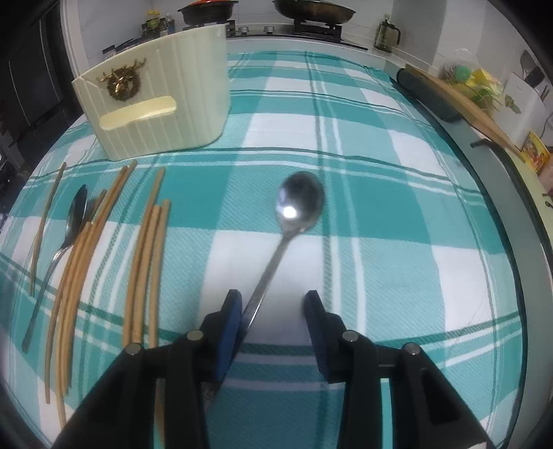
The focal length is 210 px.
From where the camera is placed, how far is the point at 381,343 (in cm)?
10.9

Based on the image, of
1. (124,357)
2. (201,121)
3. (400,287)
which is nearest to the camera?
(124,357)

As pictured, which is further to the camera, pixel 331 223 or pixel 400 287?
pixel 331 223

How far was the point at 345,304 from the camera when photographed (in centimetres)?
12.3

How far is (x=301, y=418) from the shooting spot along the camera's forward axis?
8.8cm

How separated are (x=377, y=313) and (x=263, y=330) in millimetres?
73

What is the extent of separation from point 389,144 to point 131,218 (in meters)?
0.287

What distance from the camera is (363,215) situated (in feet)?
0.517

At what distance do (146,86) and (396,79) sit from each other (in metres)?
0.567

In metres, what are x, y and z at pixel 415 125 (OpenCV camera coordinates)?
(0.237, -0.189, 0.256)

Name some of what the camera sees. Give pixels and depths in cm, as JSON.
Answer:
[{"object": "spoon", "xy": [293, 214], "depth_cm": 13.4}, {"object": "teal checked tablecloth", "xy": [380, 221], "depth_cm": 15.5}]

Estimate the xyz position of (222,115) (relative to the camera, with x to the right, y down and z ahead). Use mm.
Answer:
(-56, -137, 202)

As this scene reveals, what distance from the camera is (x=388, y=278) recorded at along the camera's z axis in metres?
0.131

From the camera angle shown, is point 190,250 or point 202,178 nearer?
point 190,250

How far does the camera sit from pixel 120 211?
0.155m

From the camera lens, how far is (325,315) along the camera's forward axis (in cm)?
8.9

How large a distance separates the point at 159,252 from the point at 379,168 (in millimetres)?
212

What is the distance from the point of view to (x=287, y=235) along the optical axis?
14.6cm
